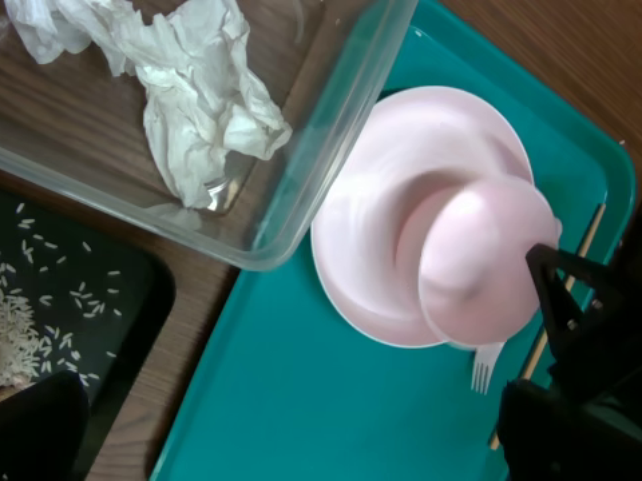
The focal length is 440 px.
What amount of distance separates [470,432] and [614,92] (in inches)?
12.78

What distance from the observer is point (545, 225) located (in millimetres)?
326

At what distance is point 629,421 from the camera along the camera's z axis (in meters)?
0.261

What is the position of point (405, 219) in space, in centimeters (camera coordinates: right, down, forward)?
(6.2, -1.5, 32.5)

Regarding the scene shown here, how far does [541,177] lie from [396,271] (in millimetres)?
155

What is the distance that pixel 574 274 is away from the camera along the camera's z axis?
0.976ft

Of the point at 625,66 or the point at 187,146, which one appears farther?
the point at 625,66

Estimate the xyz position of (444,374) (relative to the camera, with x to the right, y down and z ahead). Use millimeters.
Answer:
(103, 113, 369)

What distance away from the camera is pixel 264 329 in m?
0.303

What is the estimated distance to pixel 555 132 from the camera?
37.2cm

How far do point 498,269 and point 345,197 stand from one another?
5.55 inches

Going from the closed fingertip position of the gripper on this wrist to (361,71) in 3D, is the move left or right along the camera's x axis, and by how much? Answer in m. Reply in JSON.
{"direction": "right", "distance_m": 0.025}

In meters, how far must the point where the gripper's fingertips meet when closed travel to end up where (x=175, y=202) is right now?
0.198

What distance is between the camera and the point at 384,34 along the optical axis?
201 millimetres

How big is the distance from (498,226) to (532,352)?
0.135 metres

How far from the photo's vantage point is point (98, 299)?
25.5cm

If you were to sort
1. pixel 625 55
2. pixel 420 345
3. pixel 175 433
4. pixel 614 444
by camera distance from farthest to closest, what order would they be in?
pixel 625 55
pixel 420 345
pixel 175 433
pixel 614 444

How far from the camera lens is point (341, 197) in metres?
0.303

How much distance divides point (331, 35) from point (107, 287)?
217mm

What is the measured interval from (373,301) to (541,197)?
0.141 m

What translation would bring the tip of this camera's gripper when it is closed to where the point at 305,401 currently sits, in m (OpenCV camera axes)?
(-0.005, 0.087, 0.229)

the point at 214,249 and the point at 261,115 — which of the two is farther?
the point at 261,115

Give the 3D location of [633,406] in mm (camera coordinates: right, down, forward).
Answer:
(179, 96, 258)

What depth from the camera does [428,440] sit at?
37.4 centimetres

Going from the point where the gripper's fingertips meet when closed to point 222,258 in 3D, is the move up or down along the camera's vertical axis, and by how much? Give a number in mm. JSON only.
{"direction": "up", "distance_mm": 26}

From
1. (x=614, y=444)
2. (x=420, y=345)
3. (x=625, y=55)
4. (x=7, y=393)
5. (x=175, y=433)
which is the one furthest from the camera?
(x=625, y=55)

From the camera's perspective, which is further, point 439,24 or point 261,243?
point 439,24
